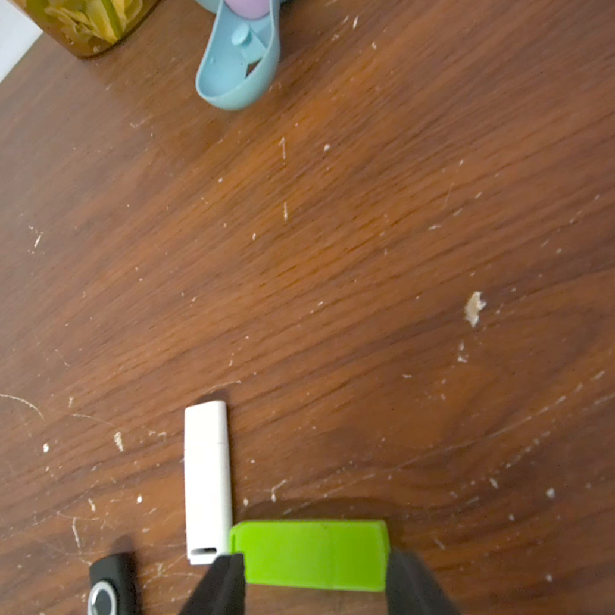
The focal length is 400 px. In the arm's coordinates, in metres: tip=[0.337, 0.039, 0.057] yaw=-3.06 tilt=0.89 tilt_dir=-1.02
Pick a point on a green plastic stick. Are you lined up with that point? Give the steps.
Green plastic stick: at (297, 552)
Spot straight below the gripper: (355, 557)
Offset right in the picture: about -0.020 m
Offset up in the picture: about 0.000 m
Picture right, in the arm's axes = (cos(yaw), sin(yaw)) = (cos(-3.06), sin(-3.06)) = (-0.997, -0.082)
Picture up, in the arm's axes = (-sin(yaw), cos(yaw)) = (0.082, -0.997)
Move = offset right * picture right + offset up * picture up = -0.020 * (-0.997, -0.082) + 0.000 * (0.082, -0.997) = (0.020, 0.002) m
Target = tip + move = (0.337, 0.039) + (0.020, 0.002) = (0.357, 0.041) m
Length of the move = sqrt(0.020^2 + 0.002^2) = 0.02010 m
Lined up (within 0.02 m)? 0.02010 >= 0.02, so no
